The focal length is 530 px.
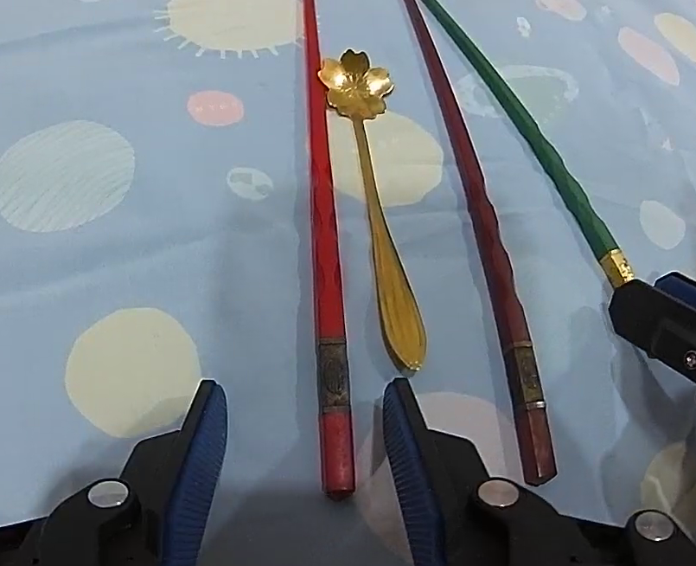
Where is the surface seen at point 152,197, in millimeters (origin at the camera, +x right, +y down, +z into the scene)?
(-58, -25, 151)

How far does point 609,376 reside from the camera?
0.502 feet

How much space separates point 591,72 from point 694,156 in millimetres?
69

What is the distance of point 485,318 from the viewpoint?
0.154 m

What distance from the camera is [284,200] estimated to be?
160mm

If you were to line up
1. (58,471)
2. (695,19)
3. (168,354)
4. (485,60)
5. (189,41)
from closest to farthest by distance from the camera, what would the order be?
(58,471) → (168,354) → (189,41) → (485,60) → (695,19)

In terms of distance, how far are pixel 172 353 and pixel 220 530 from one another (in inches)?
1.82

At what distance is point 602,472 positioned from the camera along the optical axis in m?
0.136

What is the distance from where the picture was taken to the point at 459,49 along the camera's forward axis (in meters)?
0.220

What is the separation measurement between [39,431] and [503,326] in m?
0.130

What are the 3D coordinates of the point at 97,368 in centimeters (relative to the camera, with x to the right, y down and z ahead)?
(-6.3, 2.2, 12.4)

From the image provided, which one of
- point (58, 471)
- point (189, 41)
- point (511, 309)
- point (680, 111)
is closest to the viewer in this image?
point (58, 471)

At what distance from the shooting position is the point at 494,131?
196 millimetres

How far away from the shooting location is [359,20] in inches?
8.52

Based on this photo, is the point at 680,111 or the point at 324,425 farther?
the point at 680,111

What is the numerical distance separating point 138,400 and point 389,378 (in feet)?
0.212

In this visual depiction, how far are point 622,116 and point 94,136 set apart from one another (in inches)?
9.08

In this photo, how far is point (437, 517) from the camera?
0.264 ft

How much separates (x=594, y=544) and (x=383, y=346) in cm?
8.0

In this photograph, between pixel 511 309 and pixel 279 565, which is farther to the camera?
pixel 511 309

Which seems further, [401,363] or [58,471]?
[401,363]

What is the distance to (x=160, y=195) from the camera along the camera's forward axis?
152 millimetres

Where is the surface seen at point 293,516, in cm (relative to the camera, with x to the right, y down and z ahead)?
(-1.2, 5.5, 11.7)
